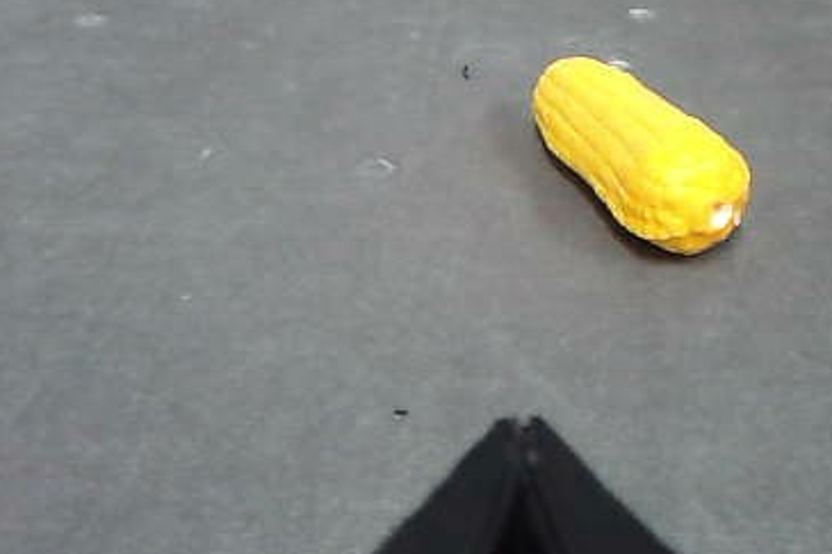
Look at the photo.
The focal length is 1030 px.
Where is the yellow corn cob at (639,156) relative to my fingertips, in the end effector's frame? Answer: right: 4.2 centimetres; down: 2.9 centimetres; forward: 25.0 centimetres
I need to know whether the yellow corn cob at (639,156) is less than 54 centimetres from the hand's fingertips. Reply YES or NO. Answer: YES
